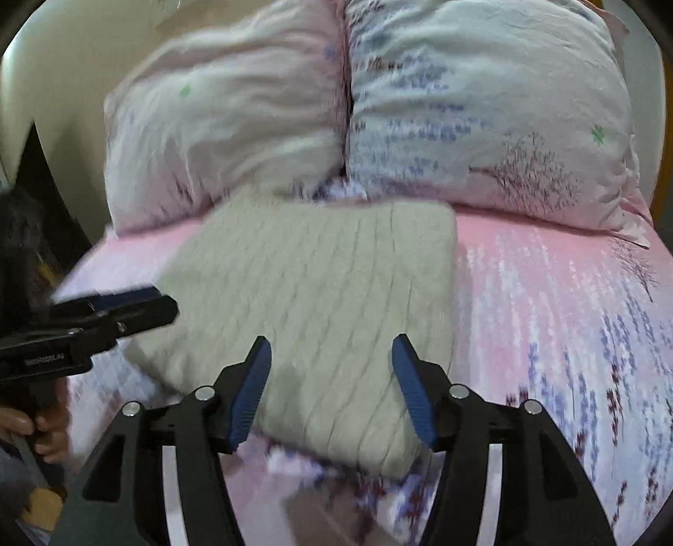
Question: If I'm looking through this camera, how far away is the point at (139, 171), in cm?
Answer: 32.7 centimeters

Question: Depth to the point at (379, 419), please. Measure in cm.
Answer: 10.5 centimeters

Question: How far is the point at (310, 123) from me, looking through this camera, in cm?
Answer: 29.7 centimeters

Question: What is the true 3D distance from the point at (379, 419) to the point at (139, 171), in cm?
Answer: 47.1 centimeters

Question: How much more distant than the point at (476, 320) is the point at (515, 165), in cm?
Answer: 3.9 centimeters

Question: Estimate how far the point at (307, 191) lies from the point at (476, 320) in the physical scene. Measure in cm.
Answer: 25.4 centimeters

